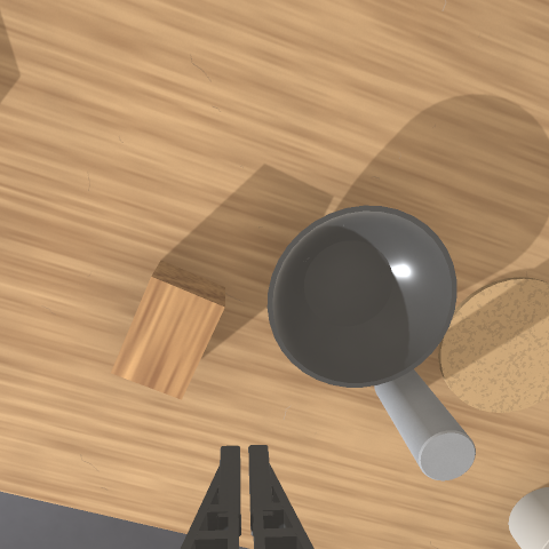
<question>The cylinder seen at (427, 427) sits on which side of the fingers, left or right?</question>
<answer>Right.</answer>
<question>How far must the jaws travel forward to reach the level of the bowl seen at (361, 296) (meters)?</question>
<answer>0.146 meters.</answer>
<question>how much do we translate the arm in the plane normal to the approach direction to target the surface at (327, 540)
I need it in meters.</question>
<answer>0.063 meters right, then 0.193 meters down.</answer>
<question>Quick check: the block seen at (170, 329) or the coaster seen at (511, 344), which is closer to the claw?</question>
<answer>The block.</answer>
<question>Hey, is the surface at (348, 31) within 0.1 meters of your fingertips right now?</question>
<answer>No.</answer>
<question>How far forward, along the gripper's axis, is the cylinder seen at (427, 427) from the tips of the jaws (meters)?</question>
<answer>0.077 meters.</answer>
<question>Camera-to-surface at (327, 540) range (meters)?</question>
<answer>0.353 meters.</answer>
